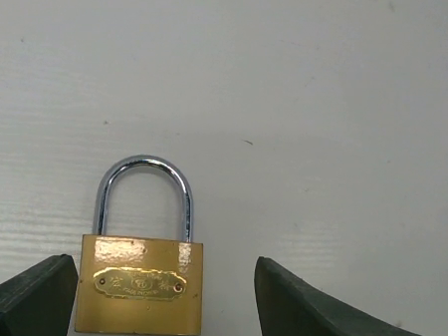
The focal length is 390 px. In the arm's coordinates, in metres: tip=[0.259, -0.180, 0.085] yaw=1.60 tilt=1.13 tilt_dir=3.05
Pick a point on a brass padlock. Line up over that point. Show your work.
Brass padlock: at (138, 284)
Going straight down, the gripper lands at: (139, 274)
Gap right in the picture ≈ -0.001 m
Gap up in the picture ≈ -0.005 m
Picture right, in the arm's axes = (cos(yaw), sin(yaw)) = (cos(1.60), sin(1.60)) = (-0.029, 1.000)
Picture up, in the arm's axes = (-sin(yaw), cos(yaw)) = (-1.000, -0.029)
Move = gap right × picture right + gap up × picture up = -0.001 × (-0.029, 1.000) + (-0.005) × (-1.000, -0.029) = (0.005, -0.001) m
Goal = tip + move = (0.259, -0.180) + (0.005, -0.001) = (0.264, -0.181) m
Length of the move = √(0.005² + (-0.001)²) = 0.005 m
Lined up before moving (within 0.02 m)? 0.005 < 0.02, so yes
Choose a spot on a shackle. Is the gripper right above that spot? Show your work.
Shackle: at (134, 161)
Going straight down, the gripper lands at: (139, 274)
Gap right in the picture ≈ -0.004 m
Gap up in the picture ≈ 0.068 m
Picture right, in the arm's axes = (cos(yaw), sin(yaw)) = (cos(1.60), sin(1.60)) = (-0.029, 1.000)
Picture up, in the arm's axes = (-sin(yaw), cos(yaw)) = (-1.000, -0.029)
Move = gap right × picture right + gap up × picture up = -0.004 × (-0.029, 1.000) + 0.068 × (-1.000, -0.029) = (-0.068, -0.006) m
Goal = tip + move = (0.259, -0.180) + (-0.068, -0.006) = (0.191, -0.186) m
Length of the move = √((-0.068)² + (-0.006)²) = 0.068 m
Lined up (within 0.02 m)? 0.068 ≥ 0.02, so no
